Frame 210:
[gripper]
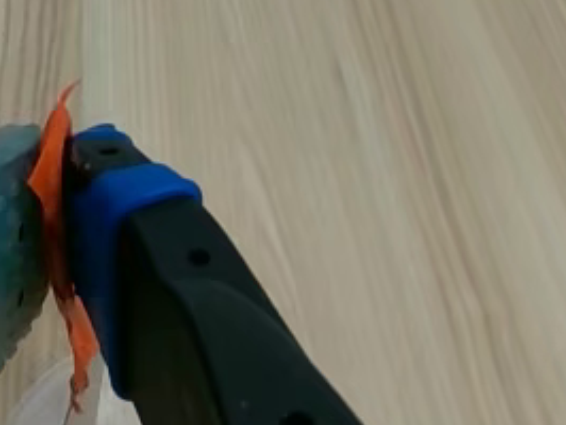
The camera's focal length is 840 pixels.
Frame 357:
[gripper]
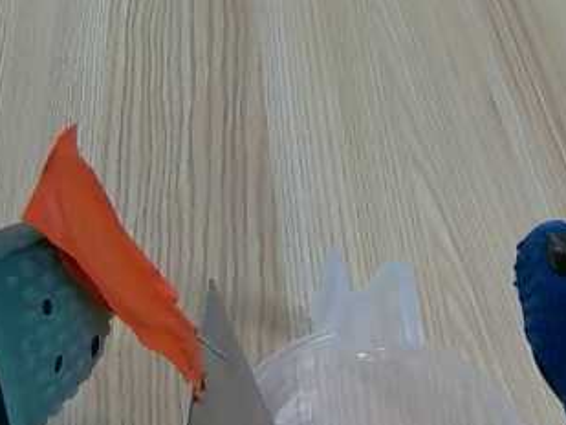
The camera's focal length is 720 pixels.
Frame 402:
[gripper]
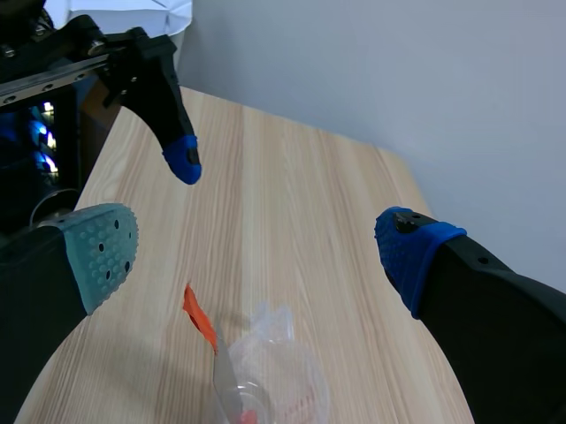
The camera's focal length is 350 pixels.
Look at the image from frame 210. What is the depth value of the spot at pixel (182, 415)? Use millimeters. 80 millimeters.
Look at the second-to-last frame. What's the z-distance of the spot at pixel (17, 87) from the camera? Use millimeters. 369 millimeters.
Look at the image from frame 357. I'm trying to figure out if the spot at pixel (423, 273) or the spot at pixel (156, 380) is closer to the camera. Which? The spot at pixel (156, 380).
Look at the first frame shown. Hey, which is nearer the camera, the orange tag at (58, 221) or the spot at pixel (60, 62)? The orange tag at (58, 221).
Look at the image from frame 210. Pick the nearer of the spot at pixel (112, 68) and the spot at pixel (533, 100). The spot at pixel (112, 68).
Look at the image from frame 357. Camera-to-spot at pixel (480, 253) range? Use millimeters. 352 millimeters.
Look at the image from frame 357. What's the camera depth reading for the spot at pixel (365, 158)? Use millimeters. 378 millimeters.
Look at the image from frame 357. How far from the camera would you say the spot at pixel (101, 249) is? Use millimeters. 114 millimeters.
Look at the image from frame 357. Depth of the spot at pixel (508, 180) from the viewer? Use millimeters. 385 millimeters.
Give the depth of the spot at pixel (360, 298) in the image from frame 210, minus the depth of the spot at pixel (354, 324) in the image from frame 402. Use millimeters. -65 millimeters.
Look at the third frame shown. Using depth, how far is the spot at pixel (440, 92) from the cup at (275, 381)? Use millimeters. 626 millimeters.
